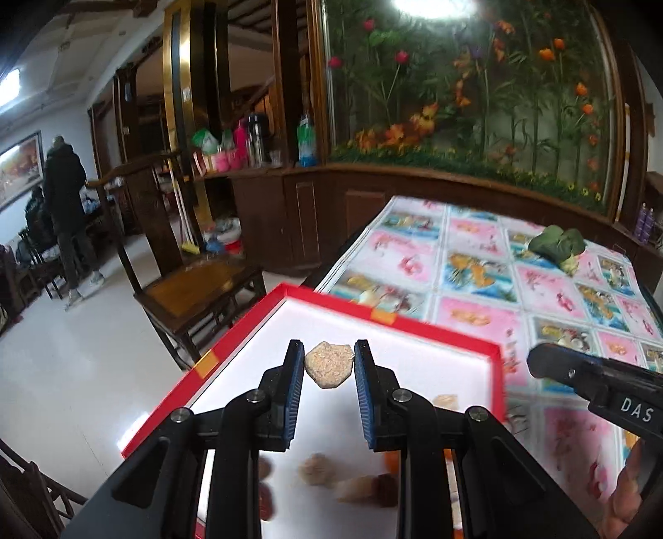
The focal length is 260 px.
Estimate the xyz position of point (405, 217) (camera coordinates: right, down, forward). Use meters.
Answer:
(0.173, -0.141, 0.544)

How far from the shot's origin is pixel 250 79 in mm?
1490

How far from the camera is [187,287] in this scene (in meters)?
0.842

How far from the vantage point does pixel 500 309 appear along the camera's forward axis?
0.951ft

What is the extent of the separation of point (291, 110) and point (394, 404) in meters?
1.609

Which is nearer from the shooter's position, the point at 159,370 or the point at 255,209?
the point at 159,370

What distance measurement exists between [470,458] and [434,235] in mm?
481

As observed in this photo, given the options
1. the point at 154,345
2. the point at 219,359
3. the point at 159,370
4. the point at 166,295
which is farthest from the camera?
the point at 154,345

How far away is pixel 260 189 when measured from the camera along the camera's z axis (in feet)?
4.645

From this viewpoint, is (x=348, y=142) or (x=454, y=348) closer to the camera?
(x=454, y=348)

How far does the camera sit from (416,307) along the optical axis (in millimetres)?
311

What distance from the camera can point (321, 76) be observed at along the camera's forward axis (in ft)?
3.489

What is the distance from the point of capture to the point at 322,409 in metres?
0.195

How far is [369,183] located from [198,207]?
4.602 ft

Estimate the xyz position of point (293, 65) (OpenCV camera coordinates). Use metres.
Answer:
(-0.214, -1.307, 1.131)

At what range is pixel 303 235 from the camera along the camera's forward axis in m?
1.545

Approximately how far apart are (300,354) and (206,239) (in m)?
1.714

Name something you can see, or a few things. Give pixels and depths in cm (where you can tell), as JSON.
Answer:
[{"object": "leafy green vegetable", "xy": [557, 245]}, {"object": "flower display", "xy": [456, 125], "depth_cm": 99.0}, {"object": "red-rimmed tray", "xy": [249, 328], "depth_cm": 25.5}, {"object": "wooden chair", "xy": [187, 286], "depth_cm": 84.2}]
